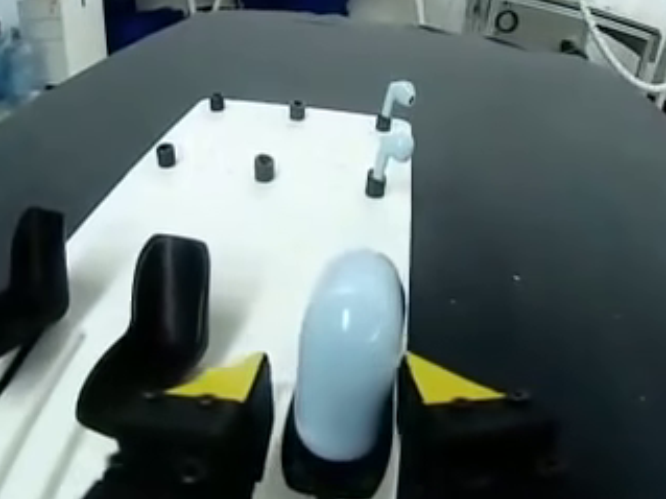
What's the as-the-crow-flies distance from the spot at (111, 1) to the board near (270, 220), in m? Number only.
3.329
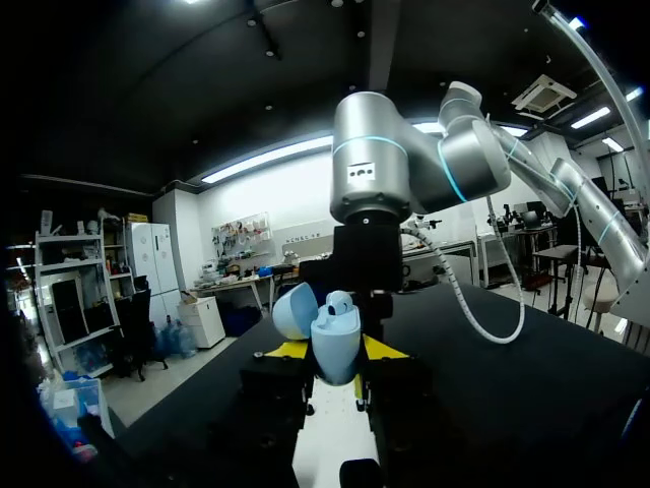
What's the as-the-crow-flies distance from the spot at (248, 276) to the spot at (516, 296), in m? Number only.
3.704
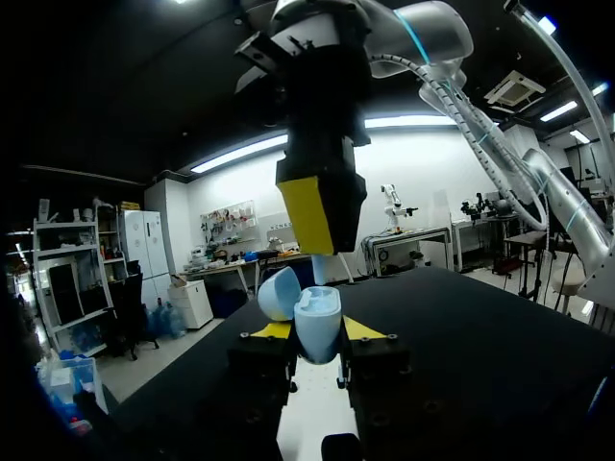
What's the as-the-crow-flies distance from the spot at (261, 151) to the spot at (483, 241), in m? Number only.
4.263
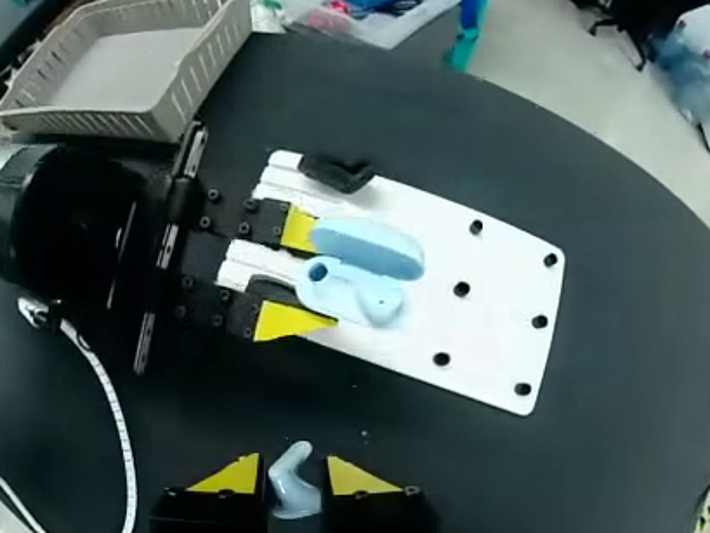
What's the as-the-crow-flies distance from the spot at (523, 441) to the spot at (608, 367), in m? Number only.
0.123
